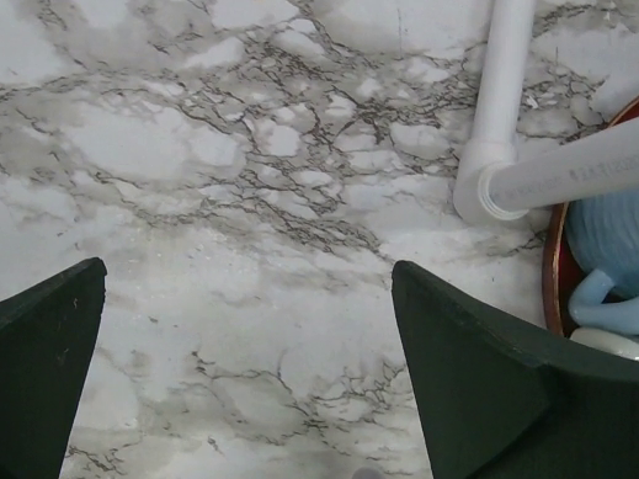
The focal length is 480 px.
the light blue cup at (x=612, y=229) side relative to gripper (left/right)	right
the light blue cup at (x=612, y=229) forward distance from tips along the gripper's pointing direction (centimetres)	8.4
